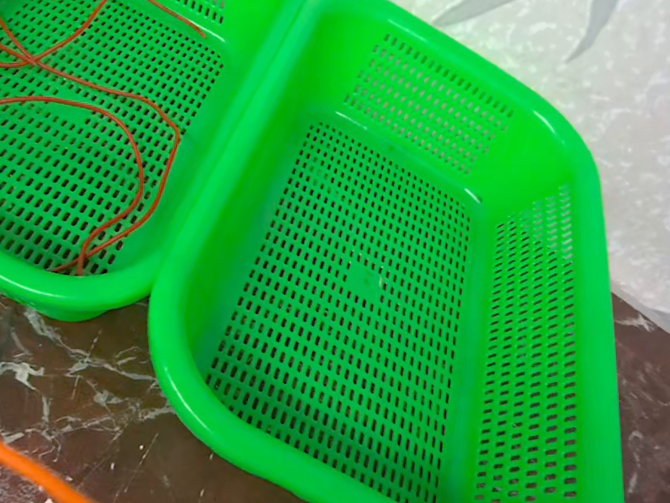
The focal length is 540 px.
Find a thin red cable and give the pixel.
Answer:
(14,48)

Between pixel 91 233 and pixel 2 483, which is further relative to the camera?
pixel 91 233

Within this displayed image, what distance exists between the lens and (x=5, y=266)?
22.6 centimetres

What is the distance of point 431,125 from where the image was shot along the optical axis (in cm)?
51.0

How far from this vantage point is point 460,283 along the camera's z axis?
18.69 inches

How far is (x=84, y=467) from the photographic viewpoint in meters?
0.287

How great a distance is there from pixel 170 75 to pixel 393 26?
0.192 m

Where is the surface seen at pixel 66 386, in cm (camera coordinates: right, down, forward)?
(-15.9, 7.5, 30.3)

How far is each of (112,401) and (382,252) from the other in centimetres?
23.5

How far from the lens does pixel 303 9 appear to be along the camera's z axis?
1.321 feet

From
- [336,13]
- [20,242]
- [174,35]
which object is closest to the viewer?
[20,242]

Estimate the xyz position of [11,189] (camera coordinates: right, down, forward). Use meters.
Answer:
(-0.221, -0.040, 0.345)

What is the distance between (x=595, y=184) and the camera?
46.3 centimetres

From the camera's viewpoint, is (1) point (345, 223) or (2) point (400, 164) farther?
(2) point (400, 164)

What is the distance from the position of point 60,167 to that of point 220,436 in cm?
24.1

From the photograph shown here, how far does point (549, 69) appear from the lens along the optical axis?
1.670 feet

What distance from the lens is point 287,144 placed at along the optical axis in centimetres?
45.3

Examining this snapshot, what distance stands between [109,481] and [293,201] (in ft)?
0.762
